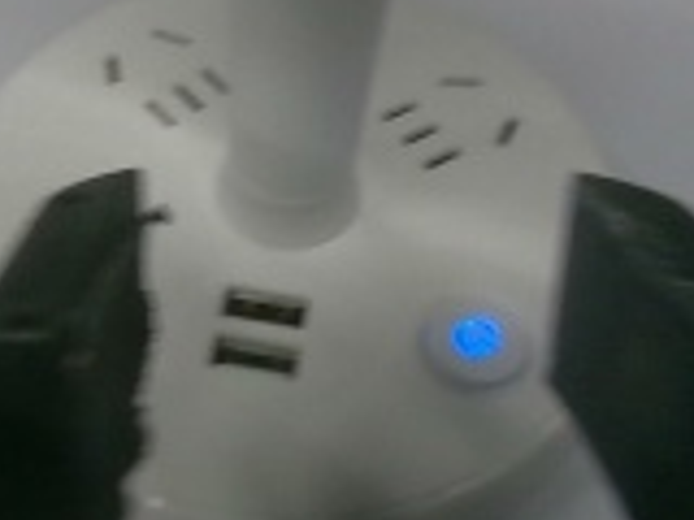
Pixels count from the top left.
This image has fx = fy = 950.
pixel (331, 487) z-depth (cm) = 13.7
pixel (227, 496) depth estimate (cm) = 13.5
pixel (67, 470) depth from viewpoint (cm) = 7.5
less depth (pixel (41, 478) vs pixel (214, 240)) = pixel (41, 478)
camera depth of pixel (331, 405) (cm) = 14.3
